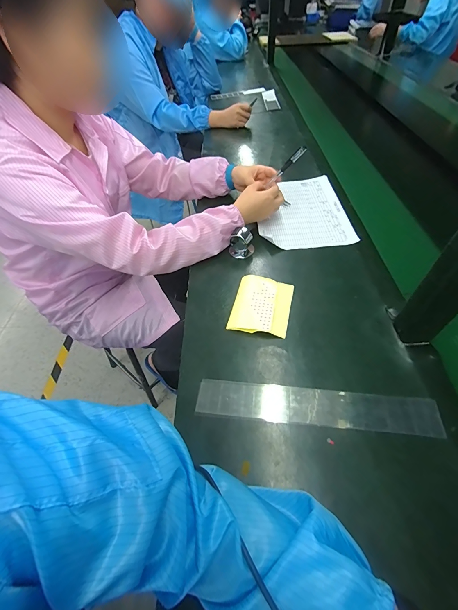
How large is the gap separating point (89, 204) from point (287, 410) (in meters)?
0.499

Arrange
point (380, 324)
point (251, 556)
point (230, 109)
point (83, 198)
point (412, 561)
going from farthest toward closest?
point (230, 109) → point (83, 198) → point (380, 324) → point (412, 561) → point (251, 556)

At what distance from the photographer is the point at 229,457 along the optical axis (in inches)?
14.09

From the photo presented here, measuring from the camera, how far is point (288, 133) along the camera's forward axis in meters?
1.056

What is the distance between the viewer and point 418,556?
0.287 m

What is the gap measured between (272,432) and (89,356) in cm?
120.1

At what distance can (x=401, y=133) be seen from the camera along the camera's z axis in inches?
70.45

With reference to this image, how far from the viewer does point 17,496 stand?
138 mm

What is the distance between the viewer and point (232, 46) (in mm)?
1939

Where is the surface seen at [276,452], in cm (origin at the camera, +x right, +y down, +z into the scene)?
(5.9, 18.5, 35.4)

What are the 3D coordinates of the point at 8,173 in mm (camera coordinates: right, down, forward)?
(-359, -215, 460)

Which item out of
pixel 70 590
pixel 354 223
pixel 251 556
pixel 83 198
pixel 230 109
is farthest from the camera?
pixel 230 109

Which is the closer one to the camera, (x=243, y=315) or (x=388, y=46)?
(x=243, y=315)

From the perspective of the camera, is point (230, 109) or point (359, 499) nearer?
point (359, 499)

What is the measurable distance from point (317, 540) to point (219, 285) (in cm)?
40.4

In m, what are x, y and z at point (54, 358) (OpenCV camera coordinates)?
(-0.817, 0.252, 1.319)

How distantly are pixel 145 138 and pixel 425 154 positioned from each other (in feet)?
5.100

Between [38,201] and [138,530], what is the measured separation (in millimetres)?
508

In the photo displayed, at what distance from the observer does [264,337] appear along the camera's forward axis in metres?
0.466

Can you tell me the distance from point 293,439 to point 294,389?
0.225ft

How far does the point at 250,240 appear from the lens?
598 millimetres

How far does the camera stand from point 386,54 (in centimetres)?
192.5

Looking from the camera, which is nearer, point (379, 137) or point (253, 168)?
point (253, 168)
